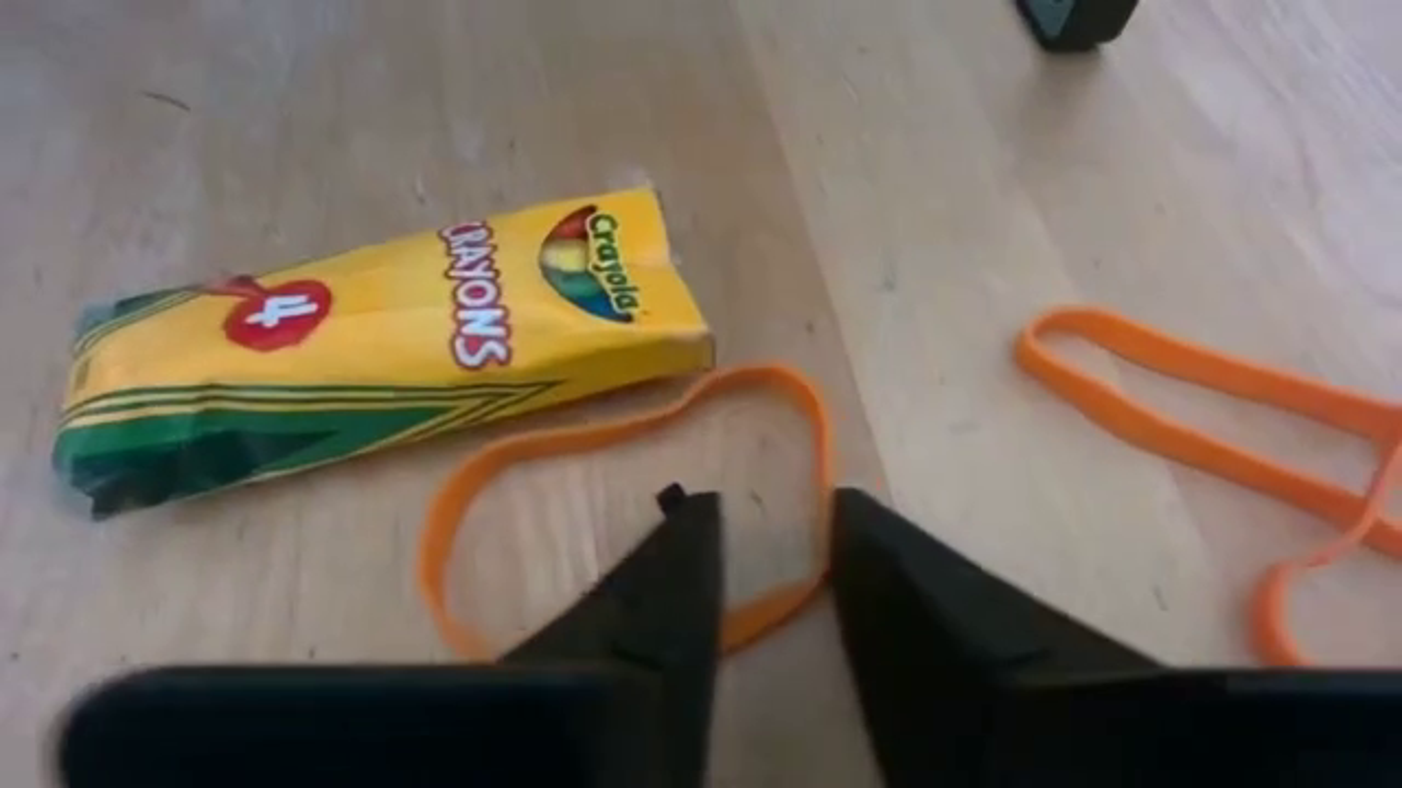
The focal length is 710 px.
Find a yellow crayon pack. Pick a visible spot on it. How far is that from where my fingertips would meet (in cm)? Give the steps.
Where the fingertips would meet: pixel (772, 517), depth ≈ 10.9 cm
Yellow crayon pack: pixel (375, 329), depth ≈ 9.8 cm
Forward = object depth - fingertip depth = 9.8 - 10.9 = -1.1 cm
Right of the fingertips ≈ -5.7 cm
Down from the fingertips ≈ -2.8 cm
Straight-line distance = √(forward² + right² + down²) = √((-1.1)² + (-5.7)² + (-2.8)²) = 6.4 cm
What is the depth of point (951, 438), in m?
0.108
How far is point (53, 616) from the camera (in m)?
0.091
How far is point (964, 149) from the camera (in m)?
0.133
